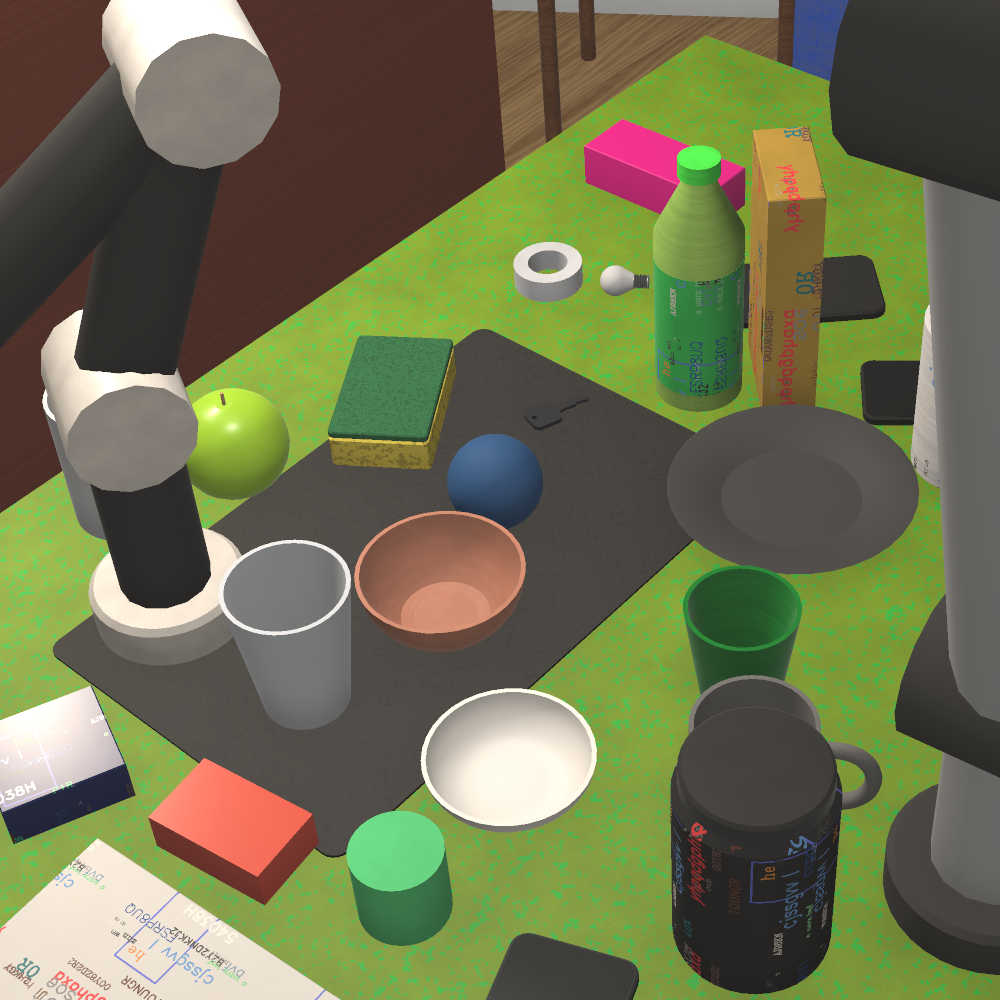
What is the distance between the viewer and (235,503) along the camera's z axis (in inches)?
54.95

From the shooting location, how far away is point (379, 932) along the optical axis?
3.635ft

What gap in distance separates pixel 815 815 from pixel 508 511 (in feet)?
1.313

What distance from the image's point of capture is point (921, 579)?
1.294m

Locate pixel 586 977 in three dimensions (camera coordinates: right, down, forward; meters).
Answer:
(0.048, 0.266, 1.078)

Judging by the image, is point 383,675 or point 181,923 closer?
point 181,923

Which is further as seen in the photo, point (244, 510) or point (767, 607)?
point (244, 510)

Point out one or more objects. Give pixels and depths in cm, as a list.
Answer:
- bowl [509,759]: 119.8 cm
- cup [285,600]: 123.7 cm

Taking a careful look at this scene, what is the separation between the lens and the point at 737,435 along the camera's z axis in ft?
4.565

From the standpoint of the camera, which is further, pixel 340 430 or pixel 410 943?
pixel 340 430

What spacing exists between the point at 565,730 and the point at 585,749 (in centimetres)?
2.3

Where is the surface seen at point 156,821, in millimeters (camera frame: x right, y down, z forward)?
(-204, 191, 1151)

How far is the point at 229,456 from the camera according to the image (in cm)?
134.5

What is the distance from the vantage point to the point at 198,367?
1.932 metres

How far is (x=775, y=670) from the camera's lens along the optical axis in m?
1.178

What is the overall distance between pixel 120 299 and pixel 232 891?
0.354 m

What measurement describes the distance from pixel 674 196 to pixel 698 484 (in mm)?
201

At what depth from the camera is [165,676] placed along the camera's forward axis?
4.181 ft
